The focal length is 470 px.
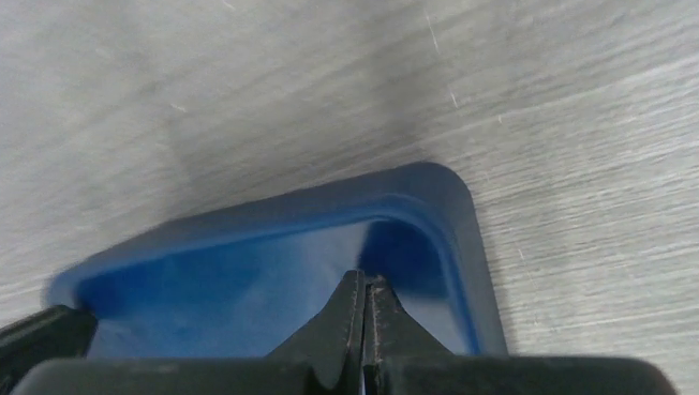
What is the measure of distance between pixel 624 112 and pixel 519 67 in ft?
0.140

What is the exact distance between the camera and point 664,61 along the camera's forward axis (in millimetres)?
162

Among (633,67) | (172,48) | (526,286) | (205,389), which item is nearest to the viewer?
(205,389)

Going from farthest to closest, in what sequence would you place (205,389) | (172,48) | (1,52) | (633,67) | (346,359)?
(1,52), (172,48), (633,67), (346,359), (205,389)

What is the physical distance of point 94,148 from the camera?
266 mm

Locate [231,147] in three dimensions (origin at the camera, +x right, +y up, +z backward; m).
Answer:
(-0.058, 0.025, -0.235)

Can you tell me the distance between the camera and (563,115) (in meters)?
0.178

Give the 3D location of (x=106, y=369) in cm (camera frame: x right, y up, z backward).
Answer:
(-1.8, -1.3, -3.4)

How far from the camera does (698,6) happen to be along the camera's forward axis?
0.507 ft

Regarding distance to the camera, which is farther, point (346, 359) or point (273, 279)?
point (273, 279)

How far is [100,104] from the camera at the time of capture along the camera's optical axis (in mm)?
256

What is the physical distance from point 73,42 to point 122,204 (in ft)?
0.289

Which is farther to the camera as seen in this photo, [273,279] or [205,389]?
[273,279]

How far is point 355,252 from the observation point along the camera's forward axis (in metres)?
0.150

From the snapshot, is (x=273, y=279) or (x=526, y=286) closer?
(x=273, y=279)

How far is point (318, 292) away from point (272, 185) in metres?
0.088

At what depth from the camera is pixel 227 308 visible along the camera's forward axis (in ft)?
0.574

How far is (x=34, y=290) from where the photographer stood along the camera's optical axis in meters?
0.320

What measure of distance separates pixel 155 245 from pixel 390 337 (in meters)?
0.132

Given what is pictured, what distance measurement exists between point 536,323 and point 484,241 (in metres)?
0.046

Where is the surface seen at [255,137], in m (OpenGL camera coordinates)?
(-0.045, 0.029, -0.228)

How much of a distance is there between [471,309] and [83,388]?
0.418 ft

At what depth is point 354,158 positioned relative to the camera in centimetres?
21.3
